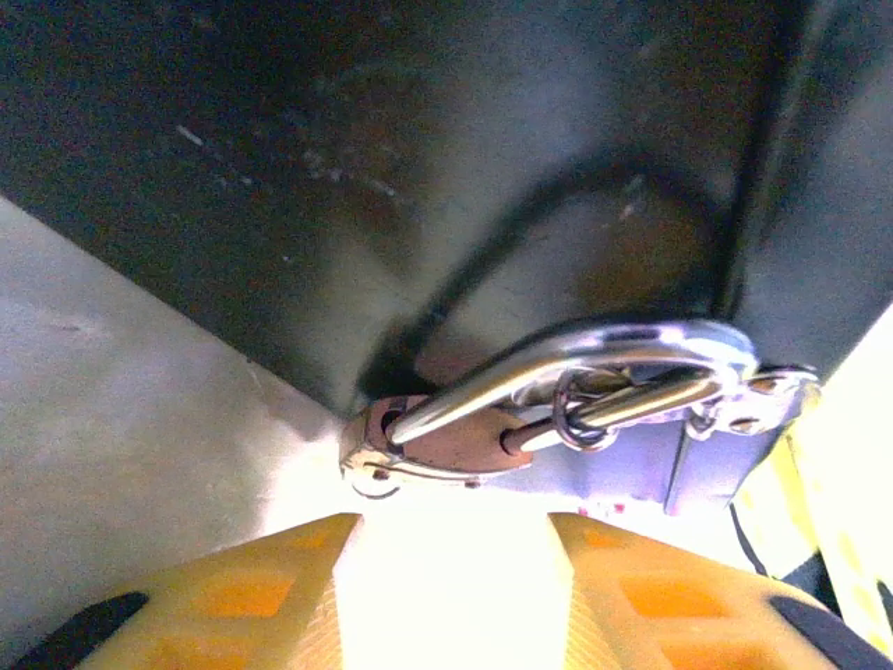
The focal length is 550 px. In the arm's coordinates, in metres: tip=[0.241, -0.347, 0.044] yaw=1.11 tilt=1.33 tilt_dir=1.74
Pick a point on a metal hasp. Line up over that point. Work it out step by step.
Metal hasp: at (611, 377)
Spot straight below the gripper: (289, 492)
Error right in the picture ~ -0.010 m, after correcting for the viewing angle (in raw pixels, the point is right of the landing spot)
Error up in the picture ~ 0.022 m
Picture right, in the arm's axes = (cos(yaw), sin(yaw)) = (cos(1.11), sin(1.11)) = (0.445, 0.896)
Picture up, in the arm's axes = (-sin(yaw), cos(yaw)) = (-0.896, 0.445)
Move = error right * picture right + error up * picture up = -0.010 * (0.445, 0.896) + 0.022 * (-0.896, 0.445) = (-0.024, 0.001) m
Goal = tip + move = (0.241, -0.347) + (-0.024, 0.001) = (0.217, -0.346) m
Length of the move = sqrt((-0.024)**2 + 0.001**2) = 0.024 m
Lined up before the move (within 0.02 m)? 0.024 >= 0.02, so no
